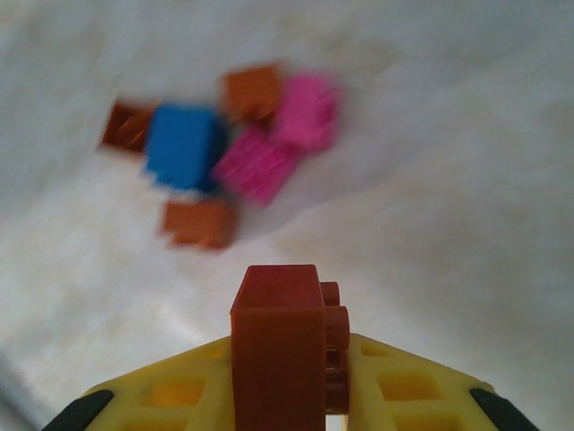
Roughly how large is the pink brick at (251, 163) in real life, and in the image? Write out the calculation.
Actual span ≈ 3.4 cm
Edges: (230, 147), (282, 186)
Span in pixels = √((282 − 230)² + (186 − 147)²) = 65 px
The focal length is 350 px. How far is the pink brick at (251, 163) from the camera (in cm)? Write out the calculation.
Distance from the camera = focal length × actual span / span in pixels = 350 × 3.4 / 65 = 18.3 cm
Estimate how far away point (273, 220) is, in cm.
20.0
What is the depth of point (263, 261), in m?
0.199
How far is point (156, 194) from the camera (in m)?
0.215
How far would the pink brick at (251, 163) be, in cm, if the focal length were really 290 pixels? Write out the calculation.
Distance from the camera = focal length × actual span / span in pixels = 290 × 3.4 / 65 = 15.2 cm
